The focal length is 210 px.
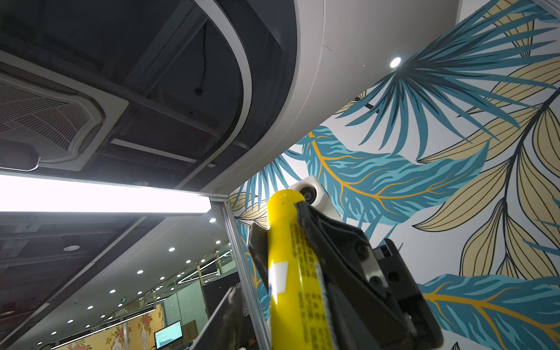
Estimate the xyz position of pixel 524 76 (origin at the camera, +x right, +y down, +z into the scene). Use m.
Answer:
(0.535, -0.199, 0.453)

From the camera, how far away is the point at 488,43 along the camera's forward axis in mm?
493

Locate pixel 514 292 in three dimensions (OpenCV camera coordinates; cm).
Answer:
(47.3, 22.0, 41.7)

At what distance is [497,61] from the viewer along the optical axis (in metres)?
0.480

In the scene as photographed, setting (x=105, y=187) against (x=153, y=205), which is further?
(x=153, y=205)

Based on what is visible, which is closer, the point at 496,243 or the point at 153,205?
the point at 496,243

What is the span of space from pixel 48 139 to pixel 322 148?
6.744ft

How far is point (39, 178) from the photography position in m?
0.393

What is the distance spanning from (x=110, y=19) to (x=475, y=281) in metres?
2.281

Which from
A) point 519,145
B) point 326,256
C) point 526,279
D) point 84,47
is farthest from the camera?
point 84,47

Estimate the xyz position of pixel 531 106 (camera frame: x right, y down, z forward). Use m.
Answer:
(0.536, -0.135, 0.442)

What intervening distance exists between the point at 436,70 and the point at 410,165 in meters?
0.236

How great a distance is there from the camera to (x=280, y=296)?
7.7cm

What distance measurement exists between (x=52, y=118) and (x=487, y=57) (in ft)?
7.456

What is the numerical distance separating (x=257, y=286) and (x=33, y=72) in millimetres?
1696

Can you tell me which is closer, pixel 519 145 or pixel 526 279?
pixel 526 279

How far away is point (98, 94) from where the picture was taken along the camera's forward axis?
146.6 centimetres

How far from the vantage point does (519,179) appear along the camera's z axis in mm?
434

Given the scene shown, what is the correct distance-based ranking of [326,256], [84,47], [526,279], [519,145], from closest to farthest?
[326,256]
[526,279]
[519,145]
[84,47]

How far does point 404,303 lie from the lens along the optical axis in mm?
126

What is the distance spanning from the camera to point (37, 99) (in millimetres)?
1339

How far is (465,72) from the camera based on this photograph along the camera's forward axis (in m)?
0.504
